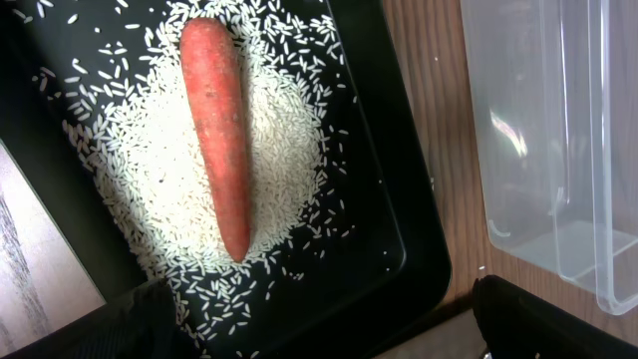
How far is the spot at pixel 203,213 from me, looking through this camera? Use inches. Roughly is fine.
8
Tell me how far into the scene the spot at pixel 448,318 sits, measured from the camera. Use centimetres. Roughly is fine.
28
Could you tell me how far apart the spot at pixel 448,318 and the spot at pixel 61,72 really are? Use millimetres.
323
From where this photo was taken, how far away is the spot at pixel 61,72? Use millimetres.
158
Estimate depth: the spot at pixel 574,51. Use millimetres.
181
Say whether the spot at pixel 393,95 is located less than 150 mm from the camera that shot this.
no
